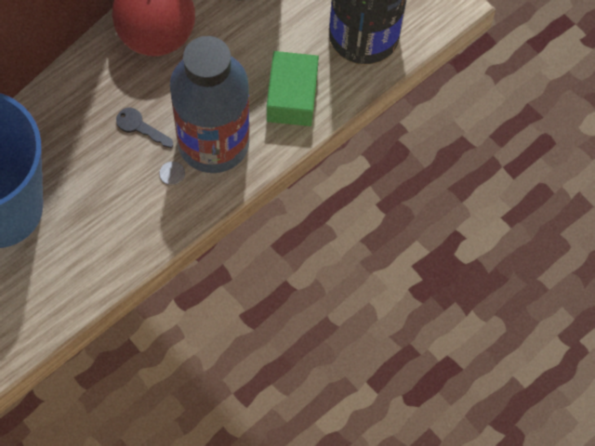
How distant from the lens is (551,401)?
5.678 feet

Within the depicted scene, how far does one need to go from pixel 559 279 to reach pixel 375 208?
0.277 meters

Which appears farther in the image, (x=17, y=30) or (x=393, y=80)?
(x=393, y=80)

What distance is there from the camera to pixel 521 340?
1764 millimetres

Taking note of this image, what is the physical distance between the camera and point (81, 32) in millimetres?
952

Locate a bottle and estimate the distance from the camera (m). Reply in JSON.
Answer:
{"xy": [210, 106], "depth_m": 0.832}

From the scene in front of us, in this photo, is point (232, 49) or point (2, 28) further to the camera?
point (232, 49)

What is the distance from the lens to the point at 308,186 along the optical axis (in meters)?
1.847

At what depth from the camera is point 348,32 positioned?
914 mm

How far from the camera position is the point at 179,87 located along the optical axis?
83.5 centimetres

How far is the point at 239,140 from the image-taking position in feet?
2.906

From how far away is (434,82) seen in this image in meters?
1.919

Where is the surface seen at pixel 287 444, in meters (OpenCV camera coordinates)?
(-0.013, 0.293, 1.699)

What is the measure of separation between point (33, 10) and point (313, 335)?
3.128 ft

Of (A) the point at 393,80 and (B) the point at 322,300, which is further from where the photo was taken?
(B) the point at 322,300

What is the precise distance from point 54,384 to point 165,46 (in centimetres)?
90.5

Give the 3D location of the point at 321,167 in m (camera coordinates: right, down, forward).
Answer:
(0.034, -0.080, 1.859)

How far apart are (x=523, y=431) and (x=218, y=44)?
3.409 ft

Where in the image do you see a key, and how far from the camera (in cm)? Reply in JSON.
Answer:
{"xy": [140, 126], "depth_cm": 92.3}
